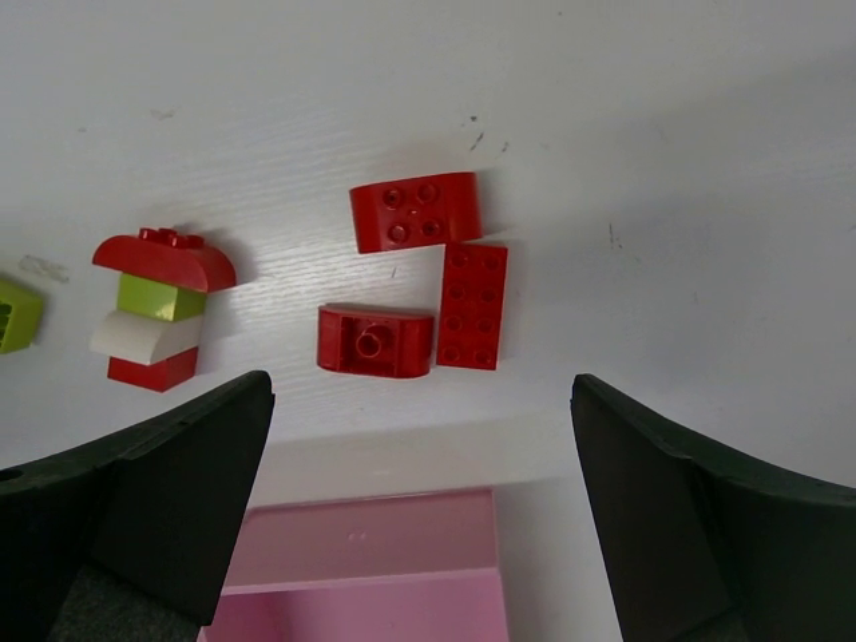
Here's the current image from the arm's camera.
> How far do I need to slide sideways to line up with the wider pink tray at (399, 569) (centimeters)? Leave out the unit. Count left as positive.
1.2
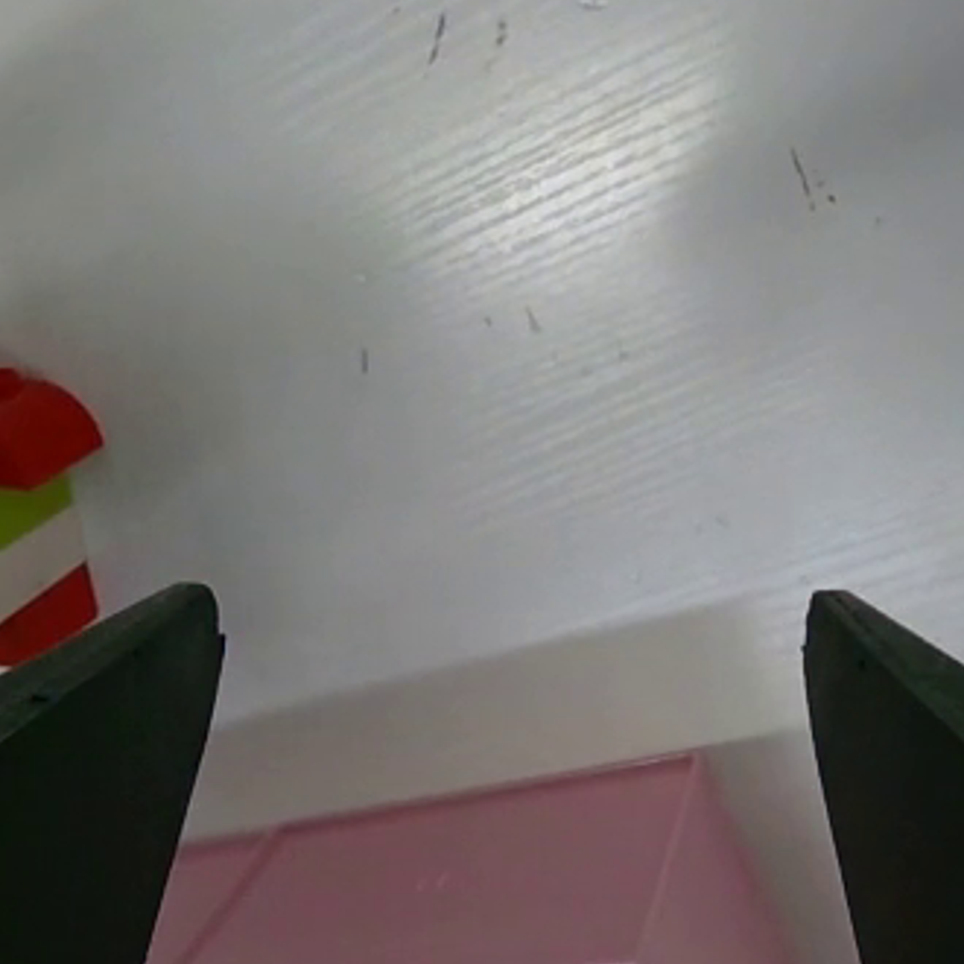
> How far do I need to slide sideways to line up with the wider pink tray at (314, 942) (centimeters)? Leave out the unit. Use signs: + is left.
5.7
